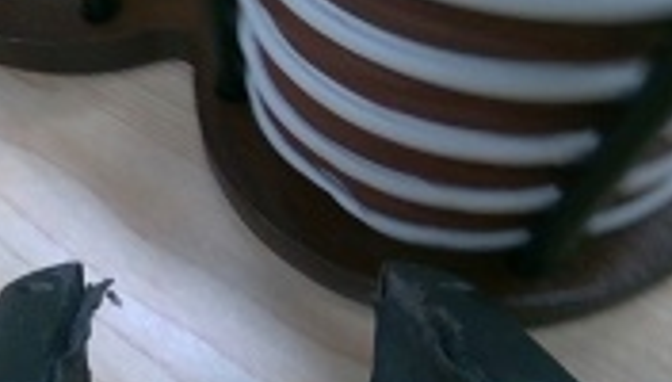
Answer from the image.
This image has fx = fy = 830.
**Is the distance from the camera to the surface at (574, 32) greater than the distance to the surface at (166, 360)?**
No

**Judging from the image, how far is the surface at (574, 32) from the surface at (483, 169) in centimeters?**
~2.9 cm

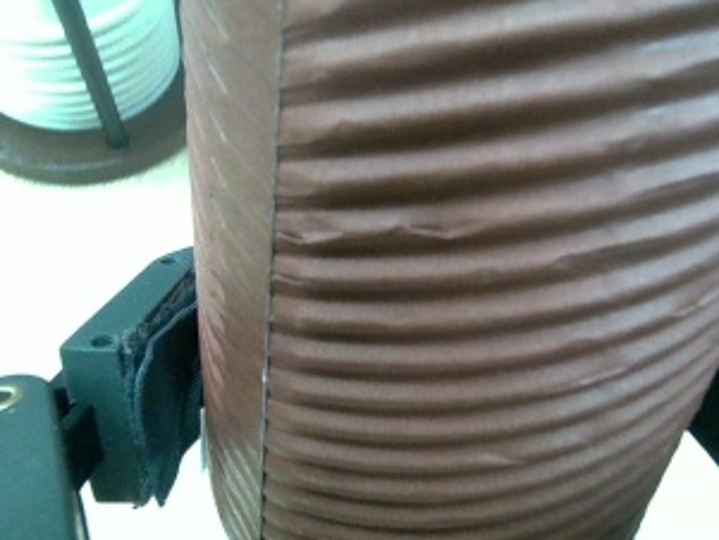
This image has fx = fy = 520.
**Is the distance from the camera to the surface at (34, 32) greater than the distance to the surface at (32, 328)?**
No

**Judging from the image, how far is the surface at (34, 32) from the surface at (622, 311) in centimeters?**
~17.2 cm

